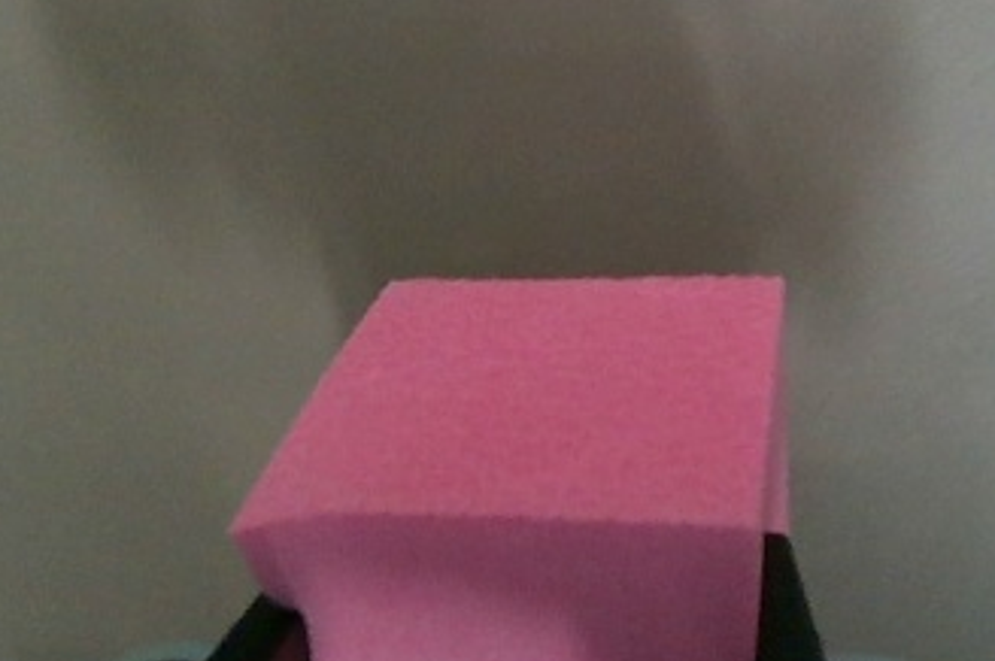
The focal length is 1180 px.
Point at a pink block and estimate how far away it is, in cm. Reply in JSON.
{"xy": [511, 513], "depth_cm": 12.3}
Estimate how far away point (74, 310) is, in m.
0.223
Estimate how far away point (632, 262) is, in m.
0.199
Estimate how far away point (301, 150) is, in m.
0.205
